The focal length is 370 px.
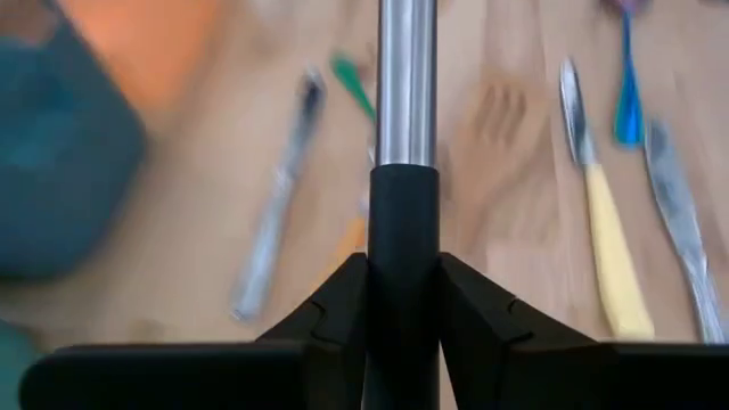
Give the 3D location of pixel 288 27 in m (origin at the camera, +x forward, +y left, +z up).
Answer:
(0.359, 0.077, 0.176)

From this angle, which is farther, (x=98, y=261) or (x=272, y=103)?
(x=272, y=103)

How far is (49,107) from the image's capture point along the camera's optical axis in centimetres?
22.1

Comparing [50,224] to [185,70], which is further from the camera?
[185,70]

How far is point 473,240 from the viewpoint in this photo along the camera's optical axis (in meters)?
0.24

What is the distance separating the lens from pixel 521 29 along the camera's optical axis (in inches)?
12.59

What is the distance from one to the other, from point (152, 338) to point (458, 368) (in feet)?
0.74

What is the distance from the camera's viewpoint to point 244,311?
0.771ft

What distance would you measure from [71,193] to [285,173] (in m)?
0.14

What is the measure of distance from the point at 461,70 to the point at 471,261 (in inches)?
6.56

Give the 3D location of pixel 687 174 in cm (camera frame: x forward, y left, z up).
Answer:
(24.2, -21.2, 2.2)

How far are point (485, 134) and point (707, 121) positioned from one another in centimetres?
15.4

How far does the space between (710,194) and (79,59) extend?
0.41 m

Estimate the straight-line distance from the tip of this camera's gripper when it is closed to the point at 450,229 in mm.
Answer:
142

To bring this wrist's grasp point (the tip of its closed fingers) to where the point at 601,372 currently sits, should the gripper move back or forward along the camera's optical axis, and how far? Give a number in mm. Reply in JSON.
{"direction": "back", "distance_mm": 72}

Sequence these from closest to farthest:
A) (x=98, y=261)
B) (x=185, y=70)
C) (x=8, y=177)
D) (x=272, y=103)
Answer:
(x=8, y=177)
(x=98, y=261)
(x=272, y=103)
(x=185, y=70)

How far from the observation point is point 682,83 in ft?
0.90

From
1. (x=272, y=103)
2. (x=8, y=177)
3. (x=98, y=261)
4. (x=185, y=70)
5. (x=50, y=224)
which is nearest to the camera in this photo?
(x=8, y=177)

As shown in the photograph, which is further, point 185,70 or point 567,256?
point 185,70

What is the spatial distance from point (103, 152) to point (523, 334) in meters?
0.30

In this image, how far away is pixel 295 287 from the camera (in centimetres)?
24.0

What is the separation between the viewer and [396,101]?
0.10m

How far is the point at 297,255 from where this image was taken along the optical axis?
0.25 meters

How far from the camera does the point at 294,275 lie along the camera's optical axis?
0.24 m

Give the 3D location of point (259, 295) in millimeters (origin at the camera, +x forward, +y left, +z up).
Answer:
(239, 70, -57)

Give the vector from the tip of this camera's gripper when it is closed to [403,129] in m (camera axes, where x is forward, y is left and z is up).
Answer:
(-0.008, 0.000, 0.041)

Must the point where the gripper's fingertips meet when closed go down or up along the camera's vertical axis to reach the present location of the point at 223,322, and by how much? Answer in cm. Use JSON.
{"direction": "down", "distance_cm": 5.4}
